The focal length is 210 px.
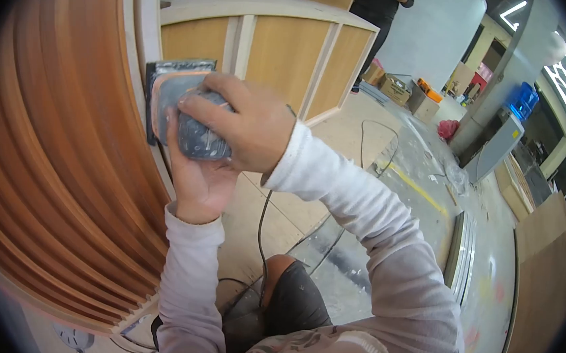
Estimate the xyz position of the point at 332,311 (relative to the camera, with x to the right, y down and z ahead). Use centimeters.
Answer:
(20.0, 55.3, 69.5)

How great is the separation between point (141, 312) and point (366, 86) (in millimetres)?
2376

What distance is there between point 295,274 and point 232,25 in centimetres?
60.0

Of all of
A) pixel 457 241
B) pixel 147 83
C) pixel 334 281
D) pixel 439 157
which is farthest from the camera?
pixel 439 157

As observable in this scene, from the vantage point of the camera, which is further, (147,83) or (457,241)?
(457,241)

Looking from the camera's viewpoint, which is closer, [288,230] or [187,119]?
[187,119]

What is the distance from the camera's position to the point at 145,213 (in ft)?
1.006

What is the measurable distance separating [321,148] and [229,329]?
73.1 centimetres

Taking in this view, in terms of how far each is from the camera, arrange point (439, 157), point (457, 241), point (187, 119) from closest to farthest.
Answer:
point (187, 119) → point (457, 241) → point (439, 157)

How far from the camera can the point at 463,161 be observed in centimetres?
157.4

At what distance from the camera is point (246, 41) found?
384 mm

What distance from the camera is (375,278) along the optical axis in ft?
0.813

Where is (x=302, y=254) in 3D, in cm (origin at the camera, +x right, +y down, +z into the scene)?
(8.3, 33.4, 84.7)

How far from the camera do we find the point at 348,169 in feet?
0.805

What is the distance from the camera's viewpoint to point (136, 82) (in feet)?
0.643

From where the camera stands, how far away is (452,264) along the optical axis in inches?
34.48

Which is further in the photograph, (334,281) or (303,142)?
(334,281)

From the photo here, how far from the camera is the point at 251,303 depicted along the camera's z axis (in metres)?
0.670

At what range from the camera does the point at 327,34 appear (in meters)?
0.584

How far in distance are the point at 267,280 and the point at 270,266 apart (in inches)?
1.52

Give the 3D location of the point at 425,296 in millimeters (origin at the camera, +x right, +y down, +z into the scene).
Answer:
(162, 139, 166)

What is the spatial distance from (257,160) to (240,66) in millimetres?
339

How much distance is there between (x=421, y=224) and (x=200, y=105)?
1421mm
